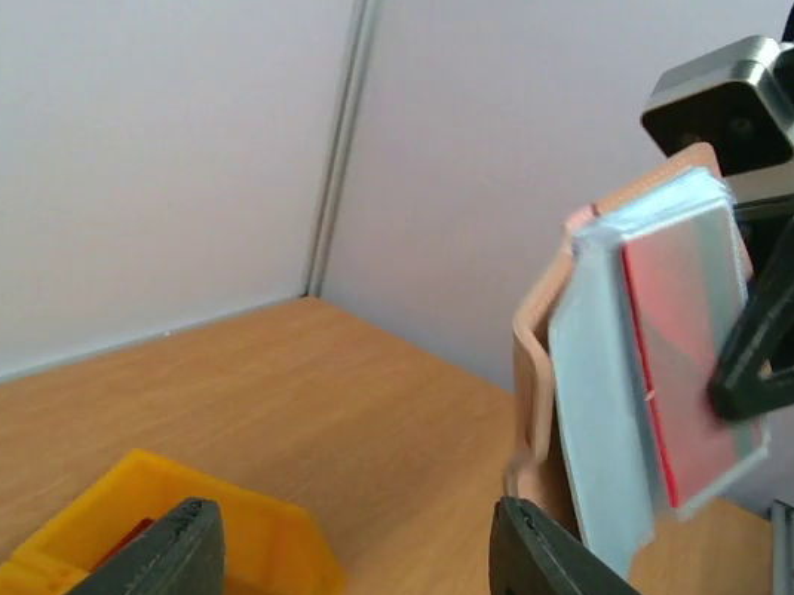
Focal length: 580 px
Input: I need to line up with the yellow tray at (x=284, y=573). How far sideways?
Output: left: 2.2 inches
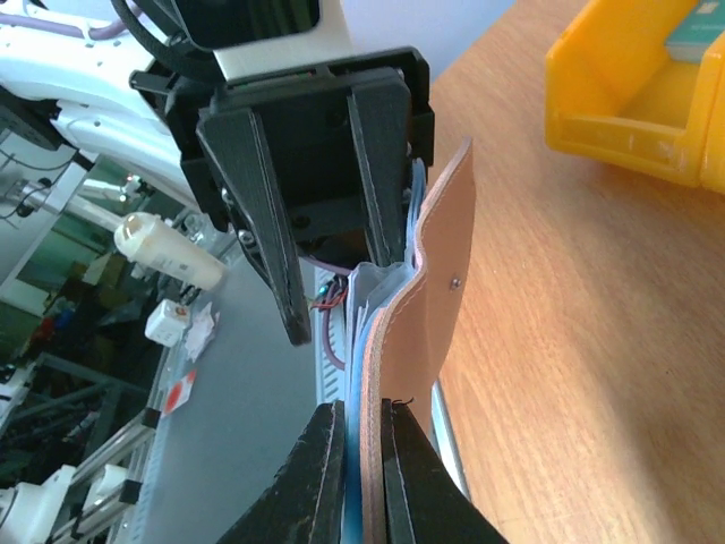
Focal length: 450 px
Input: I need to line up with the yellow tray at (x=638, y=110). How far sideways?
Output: right: 7.9 inches
